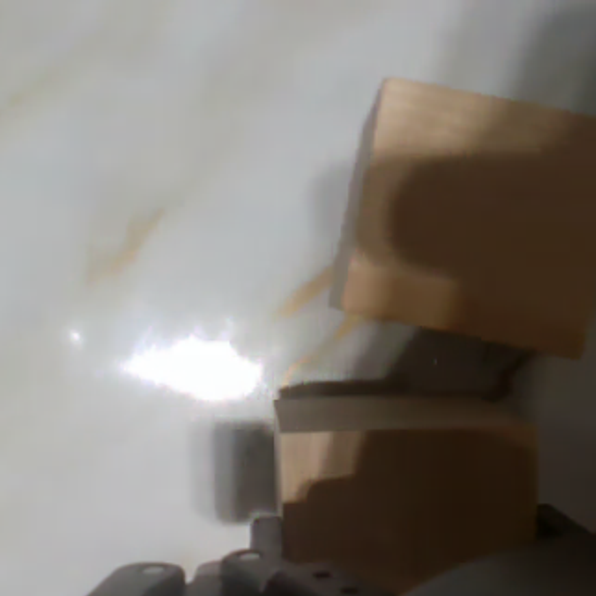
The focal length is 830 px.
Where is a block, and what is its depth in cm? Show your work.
Pixel: (489, 182)
Edges: (457, 332), (504, 98)
Size in pixels = sqrt((504 - 457)**2 + (332 - 98)**2) = 239 px
Physical size ~ 5.8 cm
Depth = focal length * physical size / size in pixels = 830 * 5.8 / 239 = 20.1 cm
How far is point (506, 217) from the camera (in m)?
0.205
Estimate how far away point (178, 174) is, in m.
0.265
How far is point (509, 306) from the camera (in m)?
0.205
